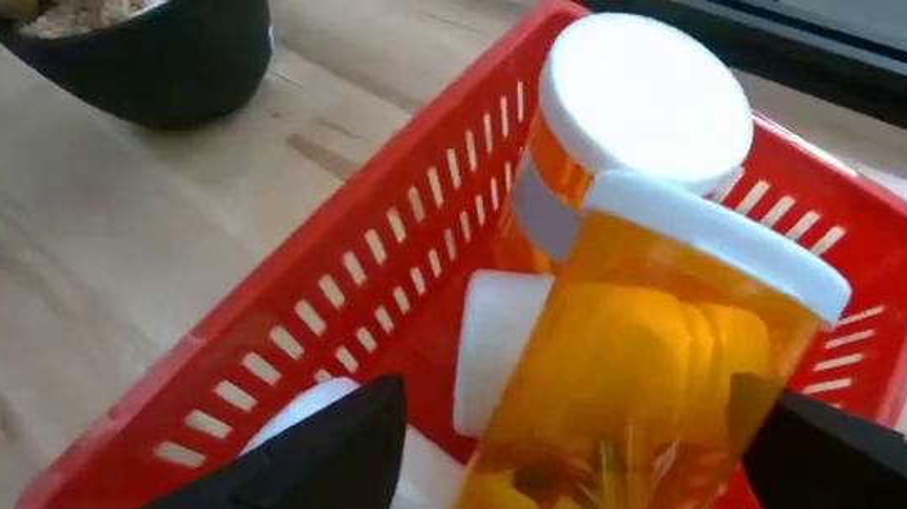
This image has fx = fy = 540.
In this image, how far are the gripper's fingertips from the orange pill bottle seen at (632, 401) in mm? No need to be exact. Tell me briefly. It measures 30 millimetres.
